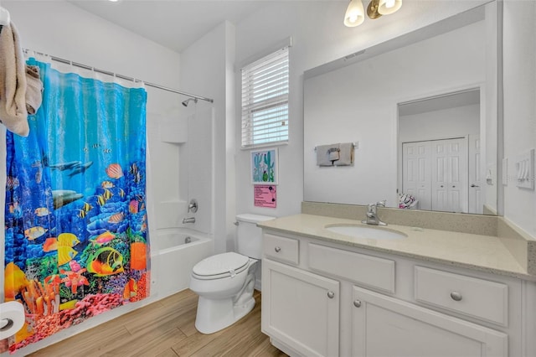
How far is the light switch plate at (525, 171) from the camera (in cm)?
73.9
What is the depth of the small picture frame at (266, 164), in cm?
206.4
